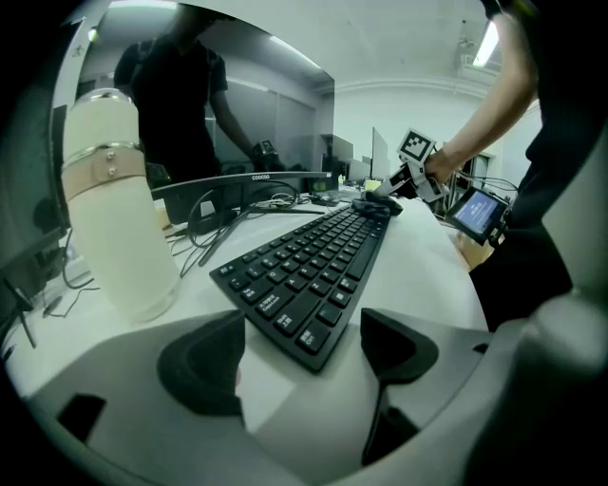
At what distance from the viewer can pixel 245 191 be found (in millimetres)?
354

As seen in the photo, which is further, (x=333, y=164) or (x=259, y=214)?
(x=333, y=164)

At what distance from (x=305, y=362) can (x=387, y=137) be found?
357.5 cm

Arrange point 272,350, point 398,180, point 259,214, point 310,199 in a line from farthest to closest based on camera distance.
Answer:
point 310,199
point 259,214
point 398,180
point 272,350

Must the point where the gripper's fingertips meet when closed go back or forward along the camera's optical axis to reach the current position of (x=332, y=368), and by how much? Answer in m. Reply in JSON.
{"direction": "back", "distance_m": 0.029}

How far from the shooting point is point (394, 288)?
0.500ft

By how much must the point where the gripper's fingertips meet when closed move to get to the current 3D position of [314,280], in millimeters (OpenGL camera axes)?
(1, 17, -21)

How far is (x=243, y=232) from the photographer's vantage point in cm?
28.5

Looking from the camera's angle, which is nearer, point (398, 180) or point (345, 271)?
point (345, 271)

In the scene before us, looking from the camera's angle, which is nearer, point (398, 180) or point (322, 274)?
point (322, 274)

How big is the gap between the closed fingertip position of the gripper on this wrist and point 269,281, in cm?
4.6

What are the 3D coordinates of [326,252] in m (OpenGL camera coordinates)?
(0.026, -0.013, -0.173)

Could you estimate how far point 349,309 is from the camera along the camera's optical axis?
4.26 inches

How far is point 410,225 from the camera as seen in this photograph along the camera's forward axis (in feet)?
1.154

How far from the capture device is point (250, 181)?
0.267 metres

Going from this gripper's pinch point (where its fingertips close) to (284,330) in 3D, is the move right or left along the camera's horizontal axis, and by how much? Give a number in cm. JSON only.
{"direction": "left", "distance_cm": 2.2}

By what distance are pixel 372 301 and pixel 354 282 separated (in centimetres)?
3.1

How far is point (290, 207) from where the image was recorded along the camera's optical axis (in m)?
0.472

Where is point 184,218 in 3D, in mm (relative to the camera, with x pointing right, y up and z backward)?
(-326, 62, -319)

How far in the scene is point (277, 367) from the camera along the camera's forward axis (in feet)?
0.267

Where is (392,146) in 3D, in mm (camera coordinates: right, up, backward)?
(1788, 1940, -2327)

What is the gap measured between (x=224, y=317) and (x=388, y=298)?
0.154 meters

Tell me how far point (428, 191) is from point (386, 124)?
3.320 meters

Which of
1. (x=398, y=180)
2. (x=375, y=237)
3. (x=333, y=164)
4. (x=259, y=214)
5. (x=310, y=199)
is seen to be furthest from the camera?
(x=333, y=164)

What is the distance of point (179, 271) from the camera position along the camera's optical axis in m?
0.166

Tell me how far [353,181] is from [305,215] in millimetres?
923

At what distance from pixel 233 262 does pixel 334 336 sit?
0.388 feet
